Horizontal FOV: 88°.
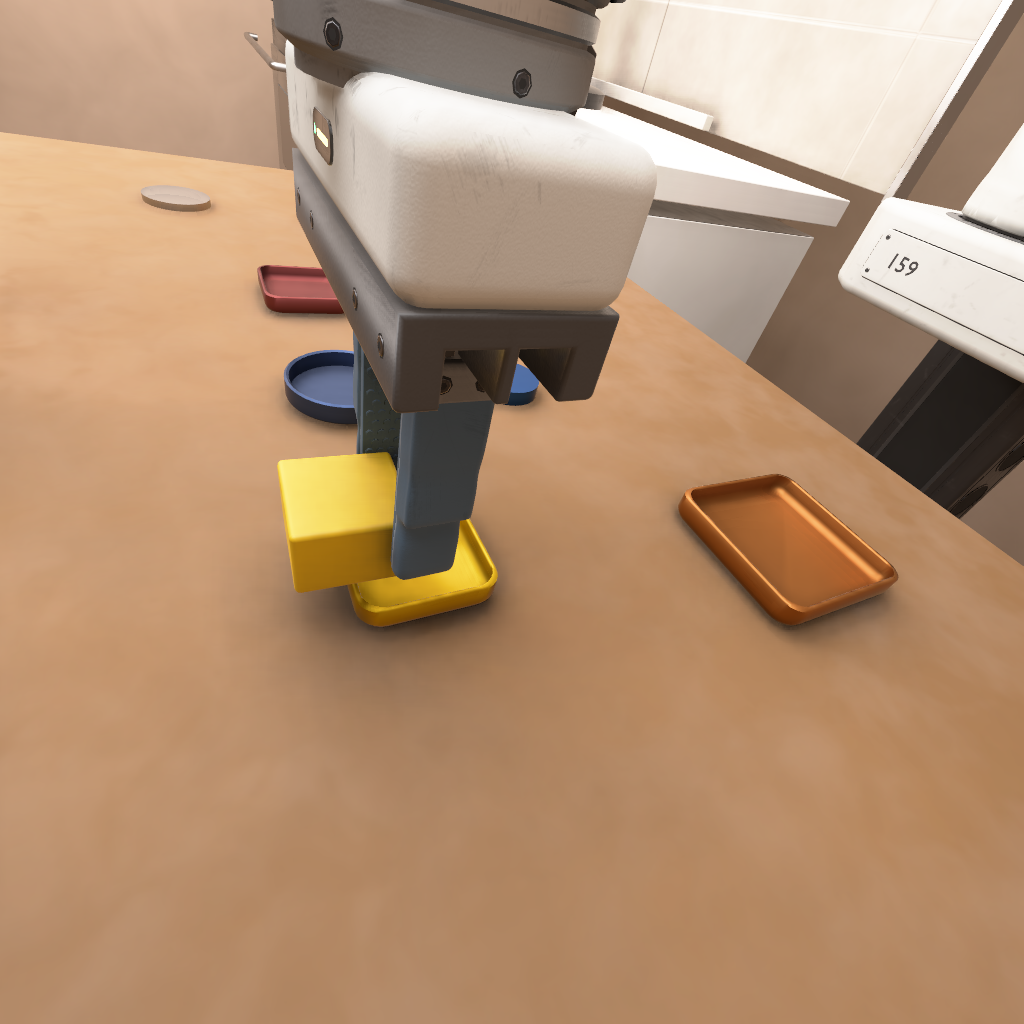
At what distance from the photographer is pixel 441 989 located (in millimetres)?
134

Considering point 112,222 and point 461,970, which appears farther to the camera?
point 112,222

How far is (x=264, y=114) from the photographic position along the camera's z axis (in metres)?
2.984

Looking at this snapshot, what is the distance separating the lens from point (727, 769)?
0.194m

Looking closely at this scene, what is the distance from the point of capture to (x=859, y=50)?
824 millimetres

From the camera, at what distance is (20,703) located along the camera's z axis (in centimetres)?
16.1

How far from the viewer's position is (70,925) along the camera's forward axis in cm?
12.8

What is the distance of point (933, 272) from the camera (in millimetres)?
507

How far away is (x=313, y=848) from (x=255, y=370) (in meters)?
0.268

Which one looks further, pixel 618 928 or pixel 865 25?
pixel 865 25

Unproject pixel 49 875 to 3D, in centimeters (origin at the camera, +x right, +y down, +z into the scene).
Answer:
(-11.8, 9.3, 13.4)

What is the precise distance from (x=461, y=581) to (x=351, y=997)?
0.442ft

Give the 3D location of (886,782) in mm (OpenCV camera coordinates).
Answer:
(146, 105, 204)

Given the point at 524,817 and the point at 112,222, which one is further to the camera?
the point at 112,222

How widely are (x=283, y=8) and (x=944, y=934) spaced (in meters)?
0.296

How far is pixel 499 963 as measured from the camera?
140 millimetres

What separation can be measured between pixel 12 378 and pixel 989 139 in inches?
96.52

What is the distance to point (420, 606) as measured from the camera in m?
0.205

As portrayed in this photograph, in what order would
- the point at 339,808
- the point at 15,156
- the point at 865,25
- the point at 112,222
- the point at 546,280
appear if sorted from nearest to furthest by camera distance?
the point at 546,280, the point at 339,808, the point at 112,222, the point at 15,156, the point at 865,25

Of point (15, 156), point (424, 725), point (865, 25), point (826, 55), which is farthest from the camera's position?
point (826, 55)

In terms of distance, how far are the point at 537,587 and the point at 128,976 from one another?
0.172 metres

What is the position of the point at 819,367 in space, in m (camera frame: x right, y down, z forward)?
(1.285, -0.604, 2.190)

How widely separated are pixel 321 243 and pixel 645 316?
46.3 cm
